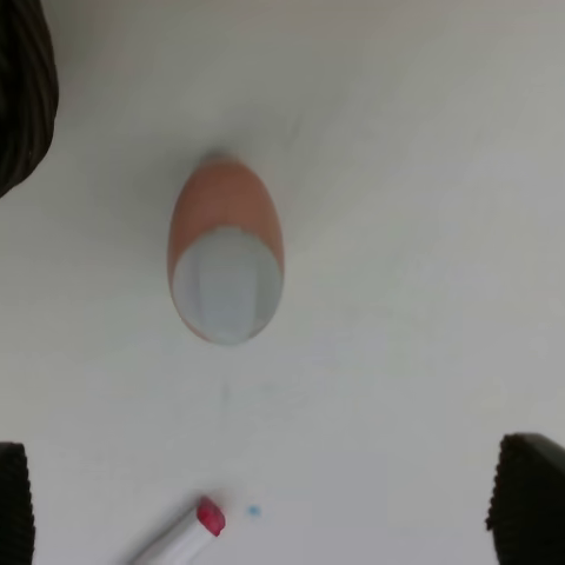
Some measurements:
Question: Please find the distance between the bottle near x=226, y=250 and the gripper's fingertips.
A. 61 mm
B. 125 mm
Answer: A

